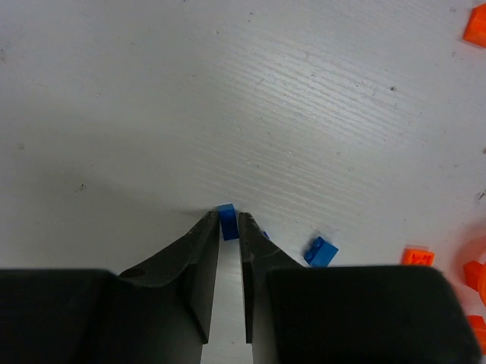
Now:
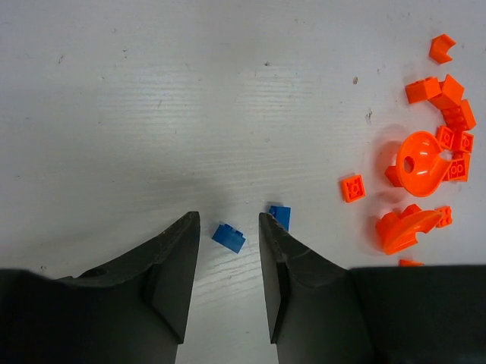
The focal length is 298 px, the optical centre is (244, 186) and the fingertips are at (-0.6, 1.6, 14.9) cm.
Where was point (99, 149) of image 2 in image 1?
[182, 101]
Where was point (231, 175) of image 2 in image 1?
[295, 187]
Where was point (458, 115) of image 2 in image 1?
out of view
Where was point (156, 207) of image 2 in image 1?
[208, 182]
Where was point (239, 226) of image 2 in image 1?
[276, 241]
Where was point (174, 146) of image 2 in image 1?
[252, 131]
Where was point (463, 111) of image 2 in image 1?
out of view
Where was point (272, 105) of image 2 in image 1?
[375, 134]
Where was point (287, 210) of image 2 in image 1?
[333, 250]
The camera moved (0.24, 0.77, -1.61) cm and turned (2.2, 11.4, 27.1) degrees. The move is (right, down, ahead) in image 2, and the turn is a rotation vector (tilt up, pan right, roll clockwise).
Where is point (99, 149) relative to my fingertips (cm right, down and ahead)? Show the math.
In image 1: (182, 101)
Lens distortion: small
Corrected for the turn = (182, 101) rotated by (-2.2, -11.4, -27.1) degrees = (87, 161)
Shift in x = 87 - 99 = -12 px
Pixels from centre = 87 - 244 = -157 px
Depth = (focal length · move right - pixels from centre · move ahead) / shift = (298 · 0.24 - (-157) · (-1.61)) / (-12) = (71.52 - 252.77) / (-12) = -181.25 / (-12) = 15.1 cm
Right of the camera = (x - centre x) · depth / focal length = (99 - 244) · 15.1 / 298 = -7.3 cm
Down from the camera = (y - centre y) · depth / focal length = (149 - 186) · 15.1 / 298 = -1.9 cm
From the fingertips = (right, down, depth) - fingertips = (-7.3, -1.9, 15.1) - (-0.6, 1.6, 14.9) = (-6.7, -3.5, 0.2) cm
Would the fingertips close on that exact spot? no
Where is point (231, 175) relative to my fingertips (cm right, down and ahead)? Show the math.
In image 1: (295, 187)
Lens distortion: small
Corrected for the turn = (295, 187) rotated by (-2.2, -11.4, -27.1) degrees = (235, 189)
Shift in y = 189 - 175 = 14 px
Pixels from centre = 189 - 186 = 3 px
Depth = (focal length · move down - pixels from centre · move ahead) / shift = (298 · 0.77 - 3 · (-1.61)) / 14 = (229.46 - (-4.83)) / 14 = 234.29 / 14 = 16.7 cm
Right of the camera = (x - centre x) · depth / focal length = (231 - 244) · 16.7 / 298 = -0.7 cm
Down from the camera = (y - centre y) · depth / focal length = (175 - 186) · 16.7 / 298 = -0.6 cm
From the fingertips = (right, down, depth) - fingertips = (-0.7, -0.6, 16.7) - (-0.6, 1.6, 14.9) = (-0.1, -2.2, 1.8) cm
Would the fingertips close on that exact spot? no
